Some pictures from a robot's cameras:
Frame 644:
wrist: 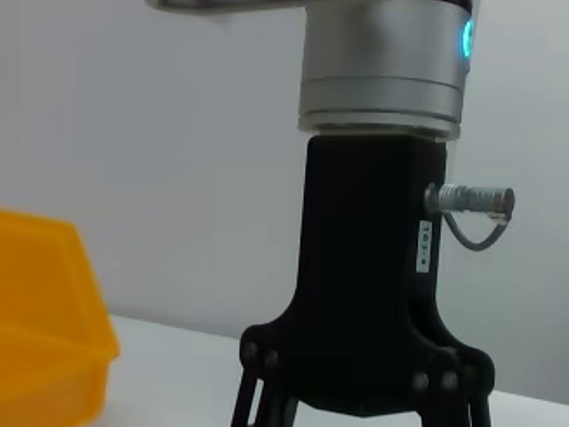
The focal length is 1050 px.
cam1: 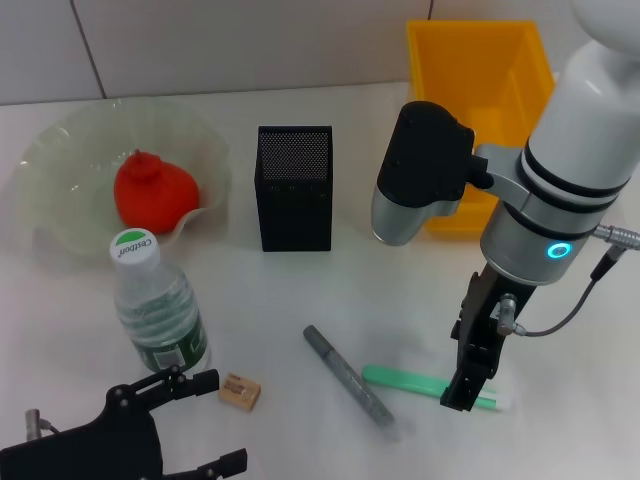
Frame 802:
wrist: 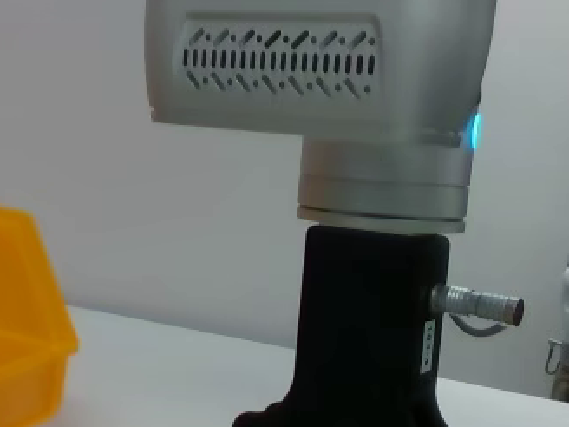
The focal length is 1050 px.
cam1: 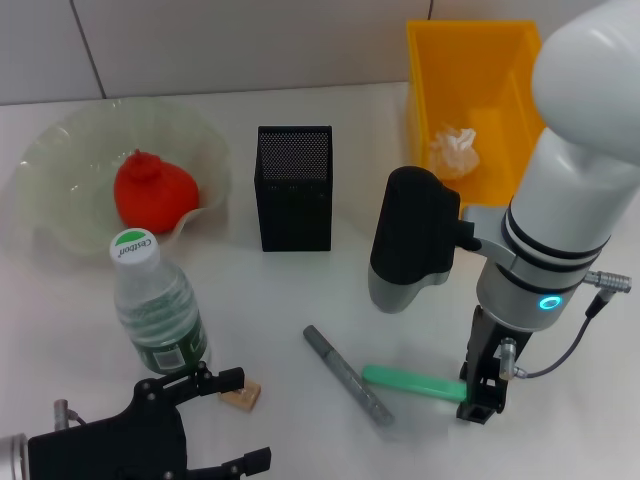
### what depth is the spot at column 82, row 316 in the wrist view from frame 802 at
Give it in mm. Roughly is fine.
826

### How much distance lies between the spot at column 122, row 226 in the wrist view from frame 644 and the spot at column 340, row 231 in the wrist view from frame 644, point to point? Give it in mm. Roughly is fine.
546

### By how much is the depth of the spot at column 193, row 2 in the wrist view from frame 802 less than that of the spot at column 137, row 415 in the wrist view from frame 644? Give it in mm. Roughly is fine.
321

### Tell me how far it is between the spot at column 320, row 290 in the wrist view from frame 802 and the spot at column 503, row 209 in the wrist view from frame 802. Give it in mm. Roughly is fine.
2242

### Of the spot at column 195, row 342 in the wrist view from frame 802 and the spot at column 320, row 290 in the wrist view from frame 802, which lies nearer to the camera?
spot at column 320, row 290 in the wrist view from frame 802

